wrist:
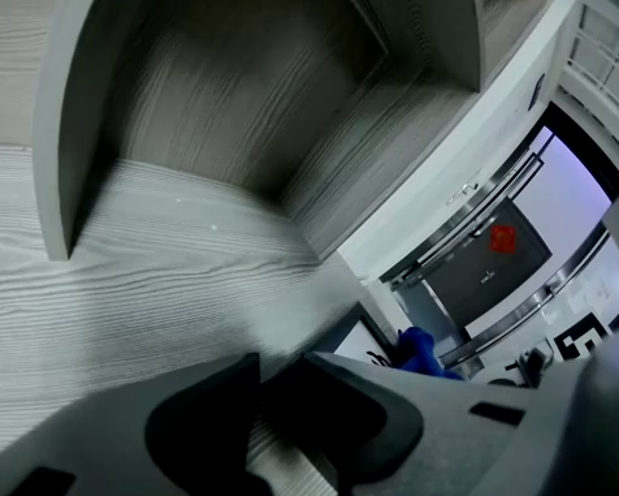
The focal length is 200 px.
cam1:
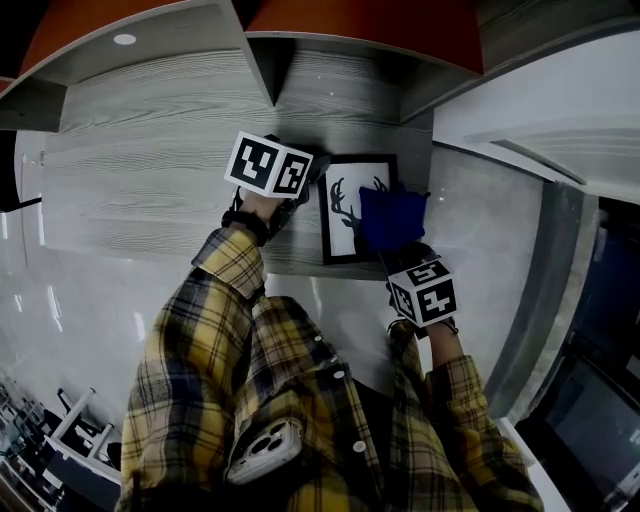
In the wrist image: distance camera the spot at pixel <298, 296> 17 centimeters
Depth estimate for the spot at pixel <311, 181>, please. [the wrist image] 27 centimeters
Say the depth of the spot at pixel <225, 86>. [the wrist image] 15 centimeters
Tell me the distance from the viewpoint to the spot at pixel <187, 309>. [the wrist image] 9 centimeters
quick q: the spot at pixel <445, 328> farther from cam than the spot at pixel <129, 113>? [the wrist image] yes
